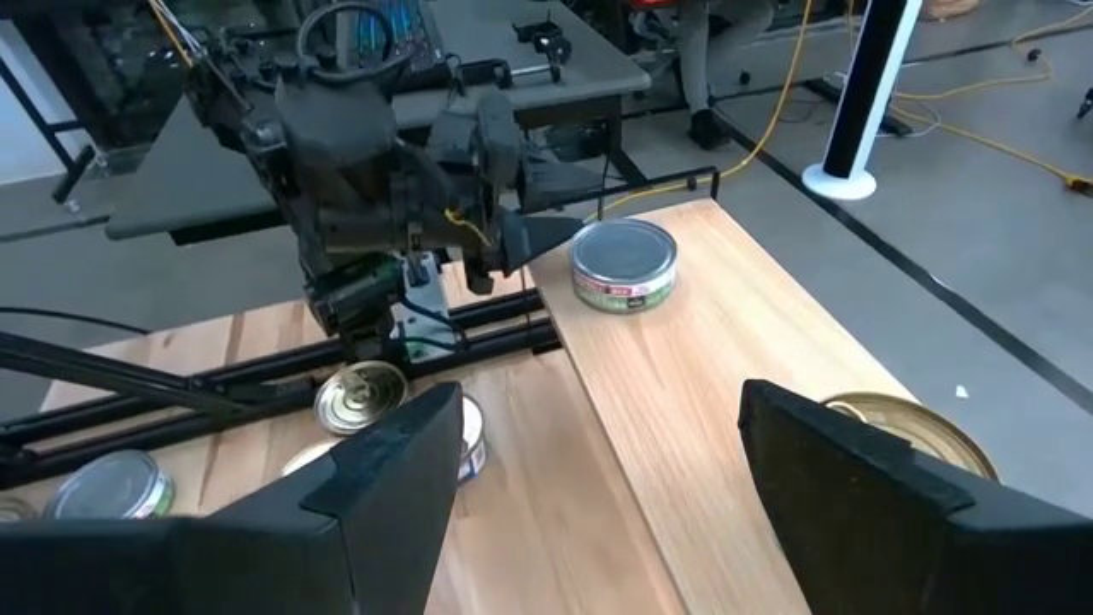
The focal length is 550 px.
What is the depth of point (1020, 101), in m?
2.982
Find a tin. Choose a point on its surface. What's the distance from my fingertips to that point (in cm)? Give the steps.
Where the fingertips would meet: at (611, 402), depth: about 10.9 cm
Tin: at (624, 253), depth: about 44.4 cm
Forward = object depth - fingertip depth = 44.4 - 10.9 = 33.5 cm
Right of the fingertips: about 4.3 cm
Down from the fingertips: about -6.2 cm
Straight-line distance = sqrt(forward^2 + right^2 + down^2) = sqrt(33.5^2 + 4.3^2 + (-6.2)^2) = 34.3 cm
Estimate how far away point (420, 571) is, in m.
0.083
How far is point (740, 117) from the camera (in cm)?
303.8
